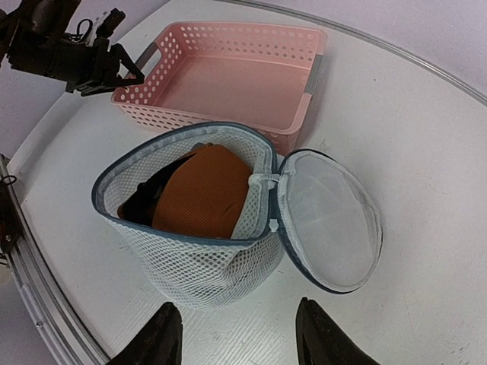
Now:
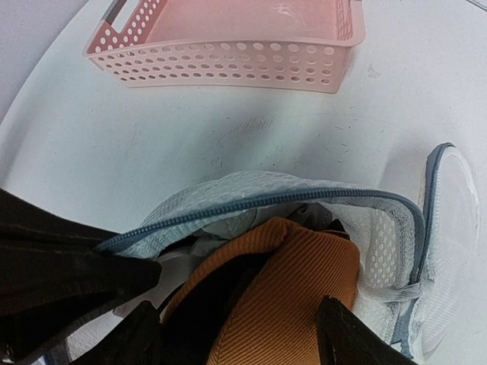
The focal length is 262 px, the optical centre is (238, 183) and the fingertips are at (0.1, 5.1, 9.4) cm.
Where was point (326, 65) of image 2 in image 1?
[275, 142]
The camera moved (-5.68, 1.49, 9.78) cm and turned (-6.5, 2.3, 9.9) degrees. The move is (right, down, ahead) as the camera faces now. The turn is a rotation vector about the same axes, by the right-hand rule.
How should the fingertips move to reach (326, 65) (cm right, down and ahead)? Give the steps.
Same point in image 1: (275, 142)
Lens distortion: too large to triangulate
Depth by eye ≈ 20.3 cm
Right of the camera ≈ 7.7 cm
Down from the camera ≈ -10.3 cm
Offset = (right, down, depth) - fingertips = (7.7, -10.3, 20.3) - (0.1, 5.1, 9.4) = (7.6, -15.4, 10.9) cm
Between the fingers? no
